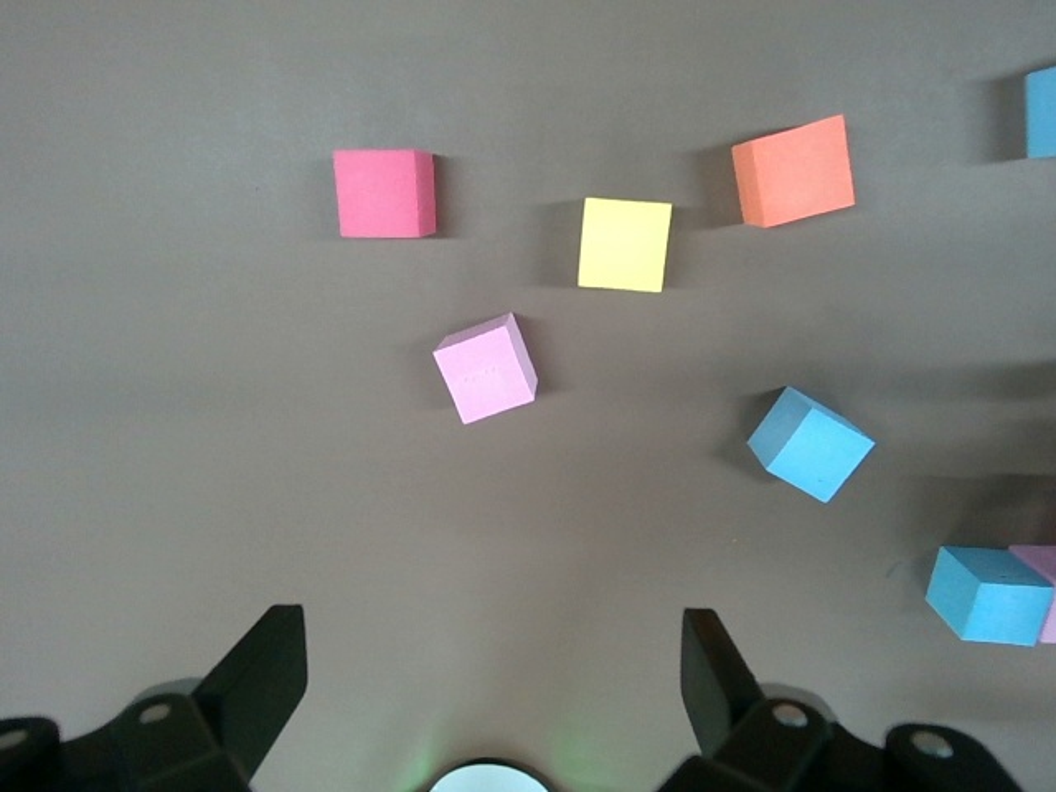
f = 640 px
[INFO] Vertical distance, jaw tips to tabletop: 15.6 inches
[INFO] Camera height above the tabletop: 20.9 inches
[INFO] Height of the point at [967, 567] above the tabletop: 1.4 inches
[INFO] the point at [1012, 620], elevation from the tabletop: 2.4 inches
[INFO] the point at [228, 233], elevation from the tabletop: 0.0 inches
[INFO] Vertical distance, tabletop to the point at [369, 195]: 2.4 inches
